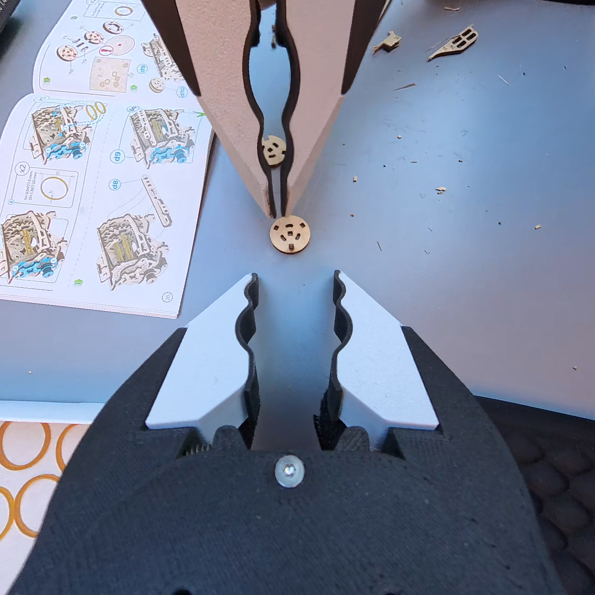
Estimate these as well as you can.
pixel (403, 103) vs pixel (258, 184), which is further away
Pixel (403, 103).
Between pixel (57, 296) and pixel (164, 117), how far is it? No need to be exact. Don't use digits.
Six inches.
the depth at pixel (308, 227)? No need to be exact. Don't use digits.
Six inches.
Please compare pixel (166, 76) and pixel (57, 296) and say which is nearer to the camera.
Pixel (57, 296).
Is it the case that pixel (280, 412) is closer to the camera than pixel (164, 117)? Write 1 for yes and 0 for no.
1
